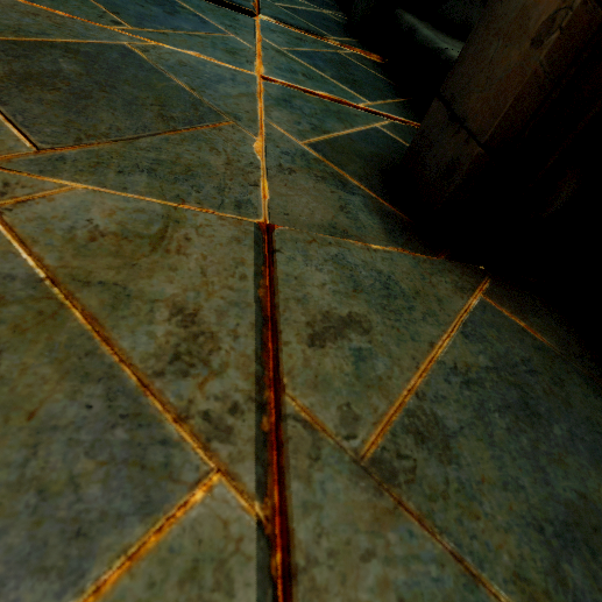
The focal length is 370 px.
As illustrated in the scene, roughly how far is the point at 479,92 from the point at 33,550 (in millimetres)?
1272

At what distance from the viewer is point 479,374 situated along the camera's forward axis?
31.5 inches

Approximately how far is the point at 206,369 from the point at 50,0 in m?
1.85

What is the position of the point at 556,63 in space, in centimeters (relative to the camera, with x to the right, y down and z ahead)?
(56, -52, 82)

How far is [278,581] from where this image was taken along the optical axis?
1.53 feet

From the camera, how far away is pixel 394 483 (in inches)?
22.9

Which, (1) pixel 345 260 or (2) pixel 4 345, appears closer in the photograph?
(2) pixel 4 345

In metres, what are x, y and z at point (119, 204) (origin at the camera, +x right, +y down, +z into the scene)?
(-0.39, -0.21, 0.79)

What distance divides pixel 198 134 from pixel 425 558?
1.16 metres

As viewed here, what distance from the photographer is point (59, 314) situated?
0.59 metres

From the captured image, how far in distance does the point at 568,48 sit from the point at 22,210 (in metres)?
1.17

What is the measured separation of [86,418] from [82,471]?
7cm

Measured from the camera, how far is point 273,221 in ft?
3.19

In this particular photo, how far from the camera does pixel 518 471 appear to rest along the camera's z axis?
67 centimetres

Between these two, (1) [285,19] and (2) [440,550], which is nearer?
(2) [440,550]

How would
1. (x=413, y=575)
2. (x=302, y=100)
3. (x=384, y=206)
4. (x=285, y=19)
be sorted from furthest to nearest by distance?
(x=285, y=19)
(x=302, y=100)
(x=384, y=206)
(x=413, y=575)

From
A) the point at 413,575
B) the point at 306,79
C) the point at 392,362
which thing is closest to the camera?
the point at 413,575

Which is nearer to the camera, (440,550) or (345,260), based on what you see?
(440,550)

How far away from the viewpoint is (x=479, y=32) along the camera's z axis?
1.03 meters

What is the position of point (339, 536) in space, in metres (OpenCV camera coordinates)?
(0.05, 0.32, 0.51)

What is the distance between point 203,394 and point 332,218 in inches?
26.5

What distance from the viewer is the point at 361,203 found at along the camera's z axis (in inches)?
46.8

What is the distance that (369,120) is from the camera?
5.71 feet
